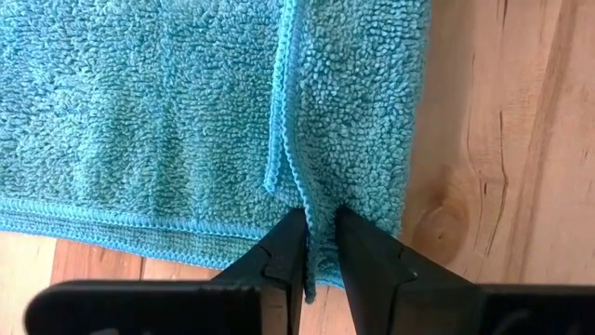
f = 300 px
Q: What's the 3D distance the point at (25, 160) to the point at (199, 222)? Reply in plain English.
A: The 3D distance between the point at (25, 160) and the point at (199, 222) comes to 7.8 cm.
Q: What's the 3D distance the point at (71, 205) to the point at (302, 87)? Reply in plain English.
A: The 3D distance between the point at (71, 205) and the point at (302, 87) comes to 10.2 cm.
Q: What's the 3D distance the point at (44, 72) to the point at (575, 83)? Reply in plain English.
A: The 3D distance between the point at (44, 72) and the point at (575, 83) comes to 19.1 cm.
